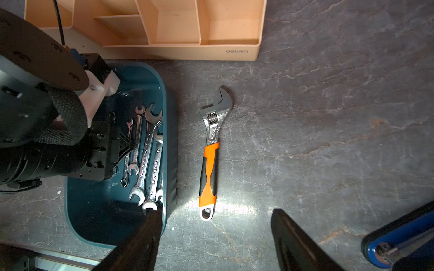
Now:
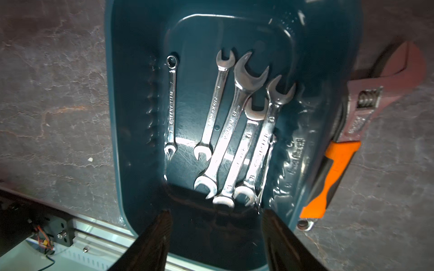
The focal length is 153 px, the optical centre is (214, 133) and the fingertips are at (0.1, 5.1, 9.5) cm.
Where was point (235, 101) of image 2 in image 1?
[147, 131]
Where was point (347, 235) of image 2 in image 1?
[242, 219]
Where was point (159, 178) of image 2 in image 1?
[105, 196]
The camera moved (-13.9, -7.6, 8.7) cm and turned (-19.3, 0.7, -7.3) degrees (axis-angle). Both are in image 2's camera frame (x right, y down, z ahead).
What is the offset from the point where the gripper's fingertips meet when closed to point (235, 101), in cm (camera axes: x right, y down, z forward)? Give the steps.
Same point in image 1: (147, 131)
Lens distortion: small
With the camera's turn undone = (147, 131) rotated by (19.3, -0.7, 7.3) degrees = (144, 67)
Shift in x = 144 - 235 = -91 px
Pixels from centre = 144 - 214 = -70 px
Depth = (focal length * move right - pixels from centre * move ahead) / shift = (153 * (-13.9) - (-70) * 8.7) / (-91) = (-2126.7 - (-609)) / (-91) = -1517.7 / (-91) = 16.7 cm
Right of the camera ≈ 2.3 cm
Down from the camera ≈ -3.3 cm
From the fingertips = (right, down, depth) - fingertips = (2.3, -3.3, 16.7) - (0.1, 5.1, 9.5) = (2.2, -8.4, 7.2) cm
Between the fingers? no
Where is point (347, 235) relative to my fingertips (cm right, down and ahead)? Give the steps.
Same point in image 1: (242, 219)
Lens distortion: small
With the camera's turn undone = (242, 219) rotated by (19.3, -0.7, 7.3) degrees = (230, 162)
Shift in x = 230 - 347 = -117 px
Pixels from centre = 230 - 214 = 16 px
Depth = (focal length * move right - pixels from centre * move ahead) / shift = (153 * (-13.9) - 16 * 8.7) / (-117) = (-2126.7 - 139.2) / (-117) = -2265.9 / (-117) = 19.4 cm
Right of the camera ≈ 17.0 cm
Down from the camera ≈ 12.2 cm
From the fingertips = (right, down, depth) - fingertips = (17.0, 12.2, 19.4) - (0.1, 5.1, 9.5) = (16.9, 7.1, 9.9) cm
Between the fingers? no
